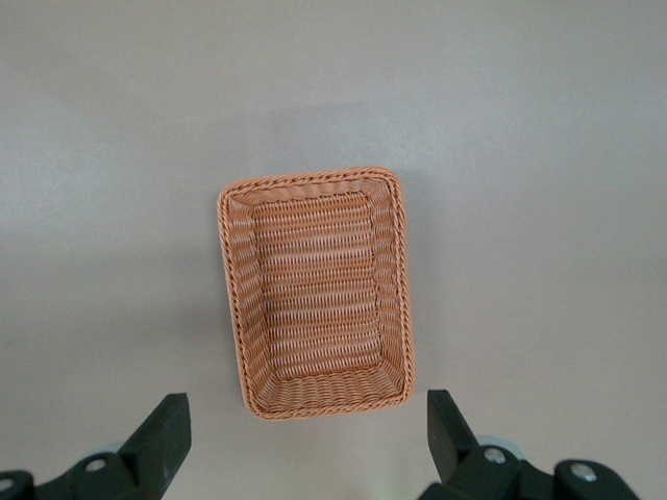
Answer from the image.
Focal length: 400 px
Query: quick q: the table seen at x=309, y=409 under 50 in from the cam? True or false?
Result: True.
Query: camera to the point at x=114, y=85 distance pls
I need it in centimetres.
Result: It's roughly 56 cm from the lens.
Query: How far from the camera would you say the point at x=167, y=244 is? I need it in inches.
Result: The camera is 23 in from the point at x=167, y=244.
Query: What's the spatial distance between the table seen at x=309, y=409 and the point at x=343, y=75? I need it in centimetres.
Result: Just about 48 cm.
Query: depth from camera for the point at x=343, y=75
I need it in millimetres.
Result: Roughly 559 mm.
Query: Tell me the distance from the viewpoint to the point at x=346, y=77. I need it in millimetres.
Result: I'd estimate 560 mm.
